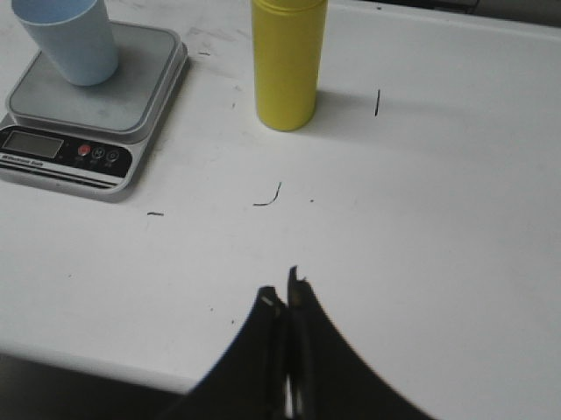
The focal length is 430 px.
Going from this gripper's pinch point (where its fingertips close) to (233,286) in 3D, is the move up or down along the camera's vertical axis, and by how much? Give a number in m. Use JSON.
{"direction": "down", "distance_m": 0.043}

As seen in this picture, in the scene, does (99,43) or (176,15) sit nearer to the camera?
(99,43)

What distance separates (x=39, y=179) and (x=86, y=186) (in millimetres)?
47

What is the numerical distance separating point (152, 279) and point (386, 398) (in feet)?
1.094

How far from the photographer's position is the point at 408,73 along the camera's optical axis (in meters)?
0.500

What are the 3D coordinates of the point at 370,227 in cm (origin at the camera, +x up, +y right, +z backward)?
(-2.6, 8.6, -39.9)

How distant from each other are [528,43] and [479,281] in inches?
12.83

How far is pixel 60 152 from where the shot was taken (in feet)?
1.349

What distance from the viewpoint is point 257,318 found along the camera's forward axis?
9.3 centimetres

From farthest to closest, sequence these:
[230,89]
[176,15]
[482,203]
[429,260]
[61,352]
1. [176,15]
2. [230,89]
3. [482,203]
4. [429,260]
5. [61,352]

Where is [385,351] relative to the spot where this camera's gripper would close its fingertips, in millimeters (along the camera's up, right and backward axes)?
(-88, 82, -228)

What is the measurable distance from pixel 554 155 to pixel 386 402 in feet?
1.539

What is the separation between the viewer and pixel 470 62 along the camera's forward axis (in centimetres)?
50.8

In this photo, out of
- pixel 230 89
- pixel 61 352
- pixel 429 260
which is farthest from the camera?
pixel 230 89

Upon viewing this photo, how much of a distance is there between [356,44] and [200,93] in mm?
198

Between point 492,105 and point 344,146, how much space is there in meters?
0.174

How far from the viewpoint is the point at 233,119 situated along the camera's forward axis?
46.2 centimetres

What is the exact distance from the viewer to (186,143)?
44.5 centimetres

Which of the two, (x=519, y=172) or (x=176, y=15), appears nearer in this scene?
(x=519, y=172)

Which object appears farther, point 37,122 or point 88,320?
point 37,122

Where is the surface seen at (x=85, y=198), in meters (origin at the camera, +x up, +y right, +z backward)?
(0.002, -0.182, -0.412)

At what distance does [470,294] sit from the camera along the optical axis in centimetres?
36.8

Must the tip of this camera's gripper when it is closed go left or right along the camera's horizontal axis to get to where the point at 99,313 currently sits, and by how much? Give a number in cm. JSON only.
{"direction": "left", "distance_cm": 14.9}

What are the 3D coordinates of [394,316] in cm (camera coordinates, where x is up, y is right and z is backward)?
(-9.6, 9.7, -35.8)

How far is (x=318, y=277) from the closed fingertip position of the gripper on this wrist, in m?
0.262

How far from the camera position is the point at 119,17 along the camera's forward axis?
0.539 m

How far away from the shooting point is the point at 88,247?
0.387 m
